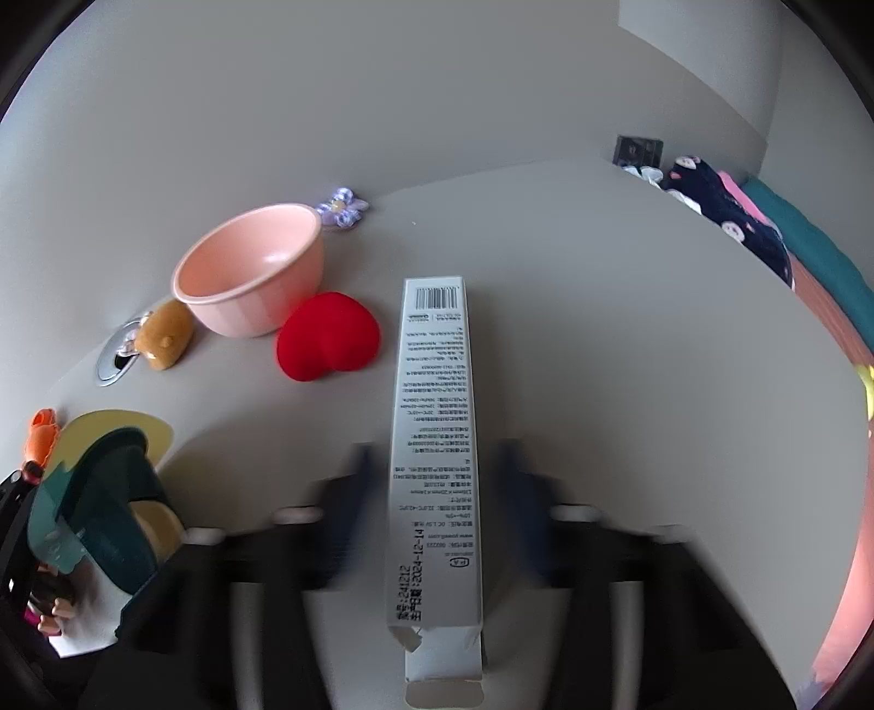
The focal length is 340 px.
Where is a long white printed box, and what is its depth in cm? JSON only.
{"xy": [432, 553], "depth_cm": 8.4}
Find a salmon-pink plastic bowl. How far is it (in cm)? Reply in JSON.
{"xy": [259, 265], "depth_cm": 18.1}
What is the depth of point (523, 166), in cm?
31.3
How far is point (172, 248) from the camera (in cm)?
18.2
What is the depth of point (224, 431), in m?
0.134
